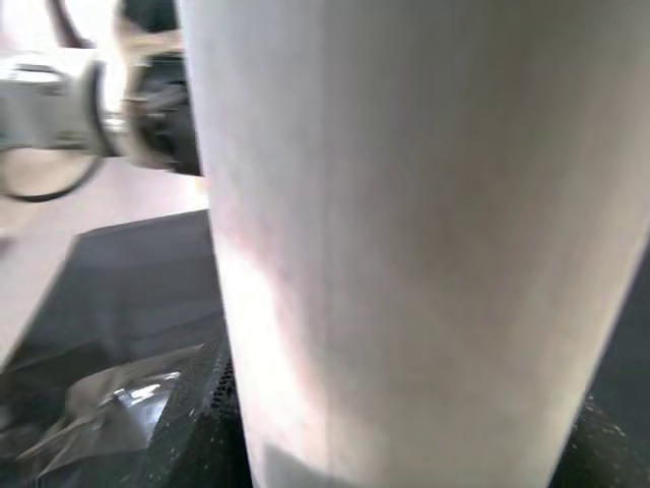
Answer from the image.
> Tell me the distance from the viewpoint to point <273, 463>. Measure in cm.
About 6.3 centimetres.
> Say the depth of point <77, 277>. Measure in cm.
About 32.5 centimetres.
> Given point <109, 146> and point <174, 461>, return the one farther from the camera.
Point <109, 146>.
> For this image, determine the depth of point <101, 284>. Measure in cm.
About 31.4 centimetres.
> Estimate the true distance between point <109, 146> and point <54, 143>. Measure in cm.
About 3.9 centimetres.
> Give me the range from the camera to point <464, 220>. Measure in cm.
About 4.6 centimetres.
> What's the camera depth reading for point <54, 143>? Measure in cm.
About 23.7 centimetres.
> How far would I have to move to get from point <273, 463> to point <174, 461> in a straight line? Measure in cm.
About 1.5 centimetres.
